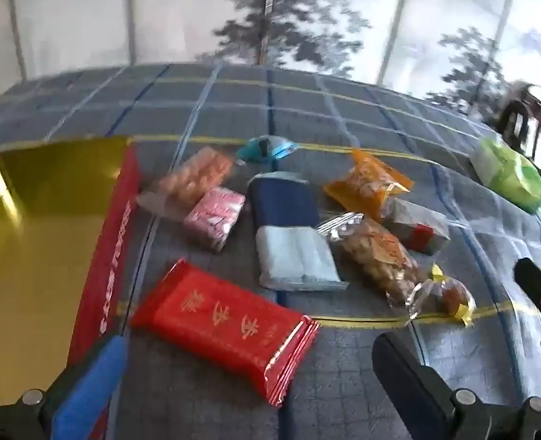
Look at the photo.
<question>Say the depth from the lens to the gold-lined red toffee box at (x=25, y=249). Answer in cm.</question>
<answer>19.2</answer>
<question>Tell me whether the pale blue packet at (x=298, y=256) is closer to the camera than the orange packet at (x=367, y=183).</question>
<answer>Yes.</answer>
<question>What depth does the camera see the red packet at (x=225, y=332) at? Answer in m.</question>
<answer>0.158</answer>
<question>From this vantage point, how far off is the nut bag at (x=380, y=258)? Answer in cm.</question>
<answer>21.2</answer>
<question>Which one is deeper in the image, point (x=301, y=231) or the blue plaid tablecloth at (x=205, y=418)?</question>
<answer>point (x=301, y=231)</answer>
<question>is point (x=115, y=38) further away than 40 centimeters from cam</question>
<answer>Yes.</answer>
